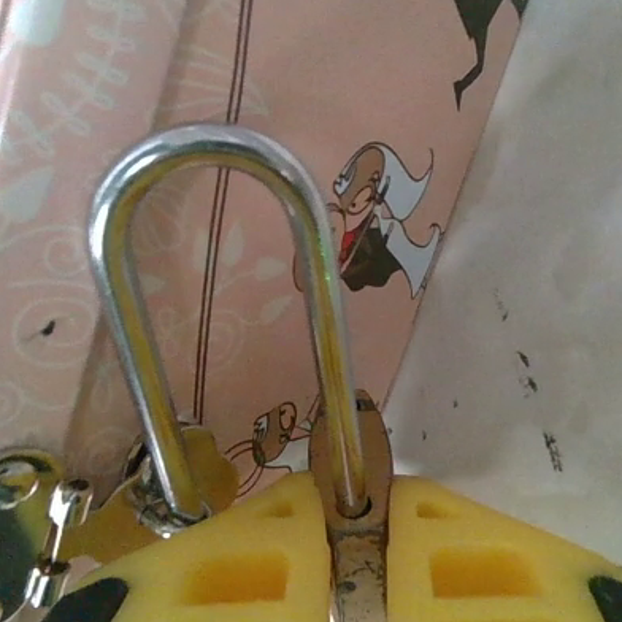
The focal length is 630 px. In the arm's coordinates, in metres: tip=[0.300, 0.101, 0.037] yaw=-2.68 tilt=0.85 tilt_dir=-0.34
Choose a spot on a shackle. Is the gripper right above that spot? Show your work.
Shackle: pixel (146, 381)
Going straight down, the gripper lands at: (449, 479)
Error right in the image ≈ -0.007 m
Error up in the image ≈ 0.020 m
Image right, in the arm's axes = (cos(yaw), sin(yaw)) = (cos(-2.68), sin(-2.68)) = (-0.895, -0.445)
Image up, in the arm's axes = (-sin(yaw), cos(yaw)) = (0.445, -0.895)
Move = error right * image right + error up * image up = -0.007 * (-0.895, -0.445) + 0.020 * (0.445, -0.895) = (0.015, -0.015) m
New position = tip + move = (0.300, 0.101) + (0.015, -0.015) = (0.315, 0.086) m
Distance to move = sqrt(0.015^2 + (-0.015)^2) = 0.021 m
Lined up (within 0.02 m)? 0.021 >= 0.02, so no
